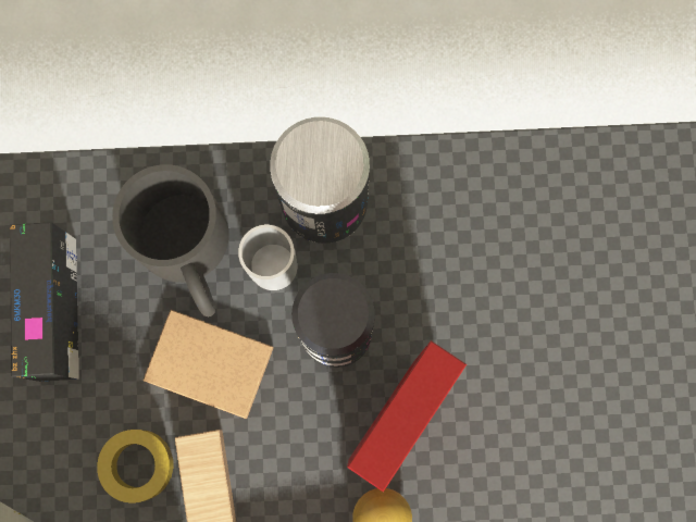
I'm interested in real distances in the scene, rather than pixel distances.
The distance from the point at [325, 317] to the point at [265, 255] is 6 inches.
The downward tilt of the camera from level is 81°.
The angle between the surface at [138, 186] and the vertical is 1°.
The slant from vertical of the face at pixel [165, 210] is 90°.
